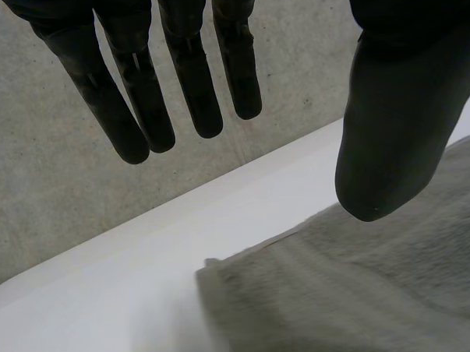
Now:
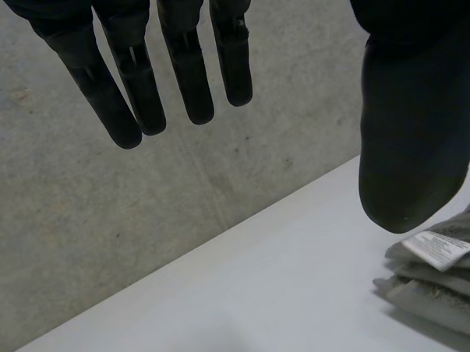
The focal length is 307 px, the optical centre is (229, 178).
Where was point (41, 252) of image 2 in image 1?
[73, 172]
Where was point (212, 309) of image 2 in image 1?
[233, 221]
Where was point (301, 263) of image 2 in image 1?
[317, 185]
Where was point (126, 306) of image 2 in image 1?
[151, 223]
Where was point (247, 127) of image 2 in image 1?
[269, 63]
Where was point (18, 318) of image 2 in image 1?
[54, 229]
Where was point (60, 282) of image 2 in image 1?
[90, 201]
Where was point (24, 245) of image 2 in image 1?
[57, 165]
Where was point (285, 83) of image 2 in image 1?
[311, 20]
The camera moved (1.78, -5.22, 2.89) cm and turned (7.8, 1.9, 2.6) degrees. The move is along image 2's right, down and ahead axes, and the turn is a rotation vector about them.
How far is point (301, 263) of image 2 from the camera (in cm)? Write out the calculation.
Same point in image 1: (317, 185)
Lens distortion: small
With the camera's turn undone = (317, 185) rotated by (-7.8, -1.9, -2.6) degrees = (308, 223)
Parallax in y = 223 − 263 = -40 px
Pixels from centre = 223 − 178 = 45 px
Depth = (focal length × move down − pixels from centre × move ahead) ÷ parallax = (307 × (-5.22) − 45 × 2.89) ÷ (-40) = (-1602.54 − 130.05) ÷ (-40) = -1732.59 ÷ (-40) = 43.3 cm
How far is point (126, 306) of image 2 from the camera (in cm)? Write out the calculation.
Same point in image 1: (151, 223)
Lens distortion: small
With the camera's turn undone = (151, 223) rotated by (-7.8, -1.9, -2.6) degrees = (141, 271)
Parallax in y = 271 − 306 = -35 px
Pixels from centre = 271 − 178 = 93 px
Depth = (focal length × move down − pixels from centre × move ahead) ÷ parallax = (307 × (-5.22) − 93 × 2.89) ÷ (-35) = (-1602.54 − 268.77) ÷ (-35) = -1871.31 ÷ (-35) = 53.5 cm
